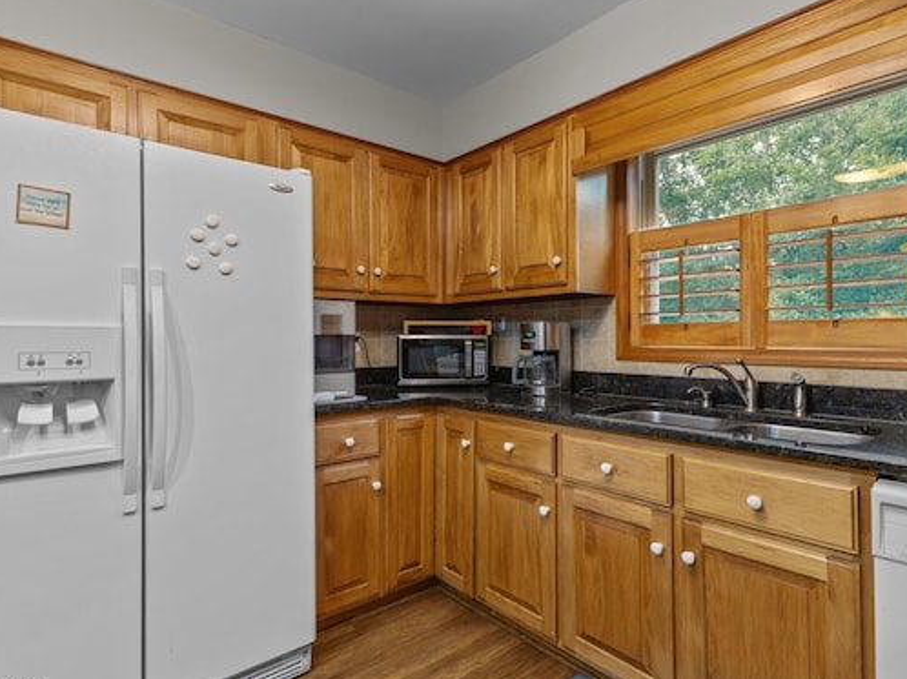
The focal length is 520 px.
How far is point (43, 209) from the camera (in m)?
1.413
